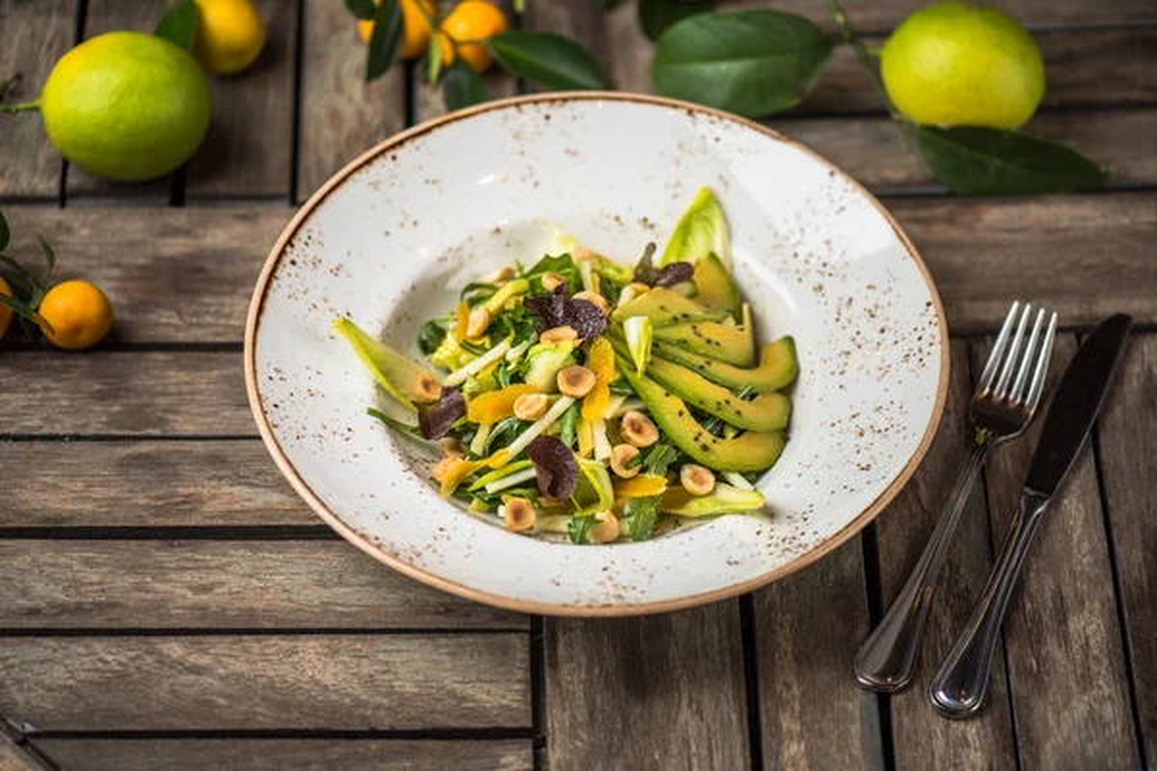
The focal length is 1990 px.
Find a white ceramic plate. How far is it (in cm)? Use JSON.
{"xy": [610, 209], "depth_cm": 85.0}
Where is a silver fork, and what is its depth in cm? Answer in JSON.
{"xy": [992, 430], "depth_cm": 82.5}
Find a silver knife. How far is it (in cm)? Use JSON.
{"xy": [1036, 496], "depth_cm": 80.6}
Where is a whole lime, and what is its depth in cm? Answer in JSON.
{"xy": [126, 106], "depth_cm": 85.0}
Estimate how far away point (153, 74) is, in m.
0.85
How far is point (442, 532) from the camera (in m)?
0.74
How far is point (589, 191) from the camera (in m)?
0.85
